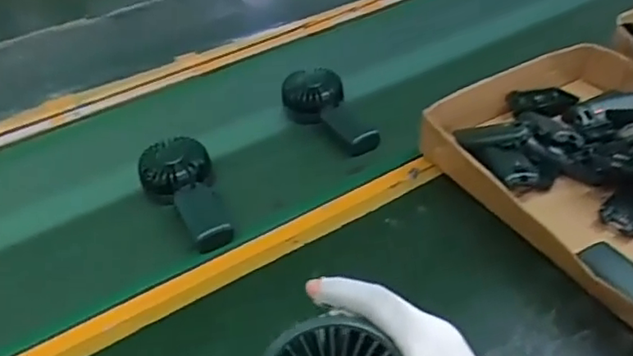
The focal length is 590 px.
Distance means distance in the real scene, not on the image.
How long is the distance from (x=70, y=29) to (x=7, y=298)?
63.9 cm

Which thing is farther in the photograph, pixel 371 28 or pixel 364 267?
pixel 371 28

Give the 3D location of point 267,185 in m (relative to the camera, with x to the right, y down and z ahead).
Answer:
(-0.059, 0.009, 0.715)

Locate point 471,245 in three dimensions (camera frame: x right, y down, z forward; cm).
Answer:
(16.0, 7.0, 61.1)

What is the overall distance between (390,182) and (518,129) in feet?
0.51

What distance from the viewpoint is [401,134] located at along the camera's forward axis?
76.4 cm

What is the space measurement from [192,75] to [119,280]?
1.173 ft

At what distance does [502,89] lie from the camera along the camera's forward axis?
73.6cm

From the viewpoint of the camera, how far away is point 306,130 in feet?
2.57

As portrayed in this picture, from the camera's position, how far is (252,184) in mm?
717

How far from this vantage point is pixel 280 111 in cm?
84.4

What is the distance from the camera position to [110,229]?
0.73m

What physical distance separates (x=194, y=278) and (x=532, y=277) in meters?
0.33

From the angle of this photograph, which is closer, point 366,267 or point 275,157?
point 366,267

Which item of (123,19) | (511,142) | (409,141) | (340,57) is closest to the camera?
(511,142)

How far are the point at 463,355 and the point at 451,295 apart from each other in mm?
235

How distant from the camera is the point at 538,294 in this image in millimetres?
553

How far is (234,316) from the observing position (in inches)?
21.76

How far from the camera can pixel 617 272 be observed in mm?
538

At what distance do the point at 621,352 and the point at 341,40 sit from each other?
2.161 ft

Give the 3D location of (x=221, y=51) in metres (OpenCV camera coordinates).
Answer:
(-0.161, -0.215, 0.999)

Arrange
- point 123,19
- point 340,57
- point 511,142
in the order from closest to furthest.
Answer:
point 511,142 → point 340,57 → point 123,19

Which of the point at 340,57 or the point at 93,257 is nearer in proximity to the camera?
the point at 93,257
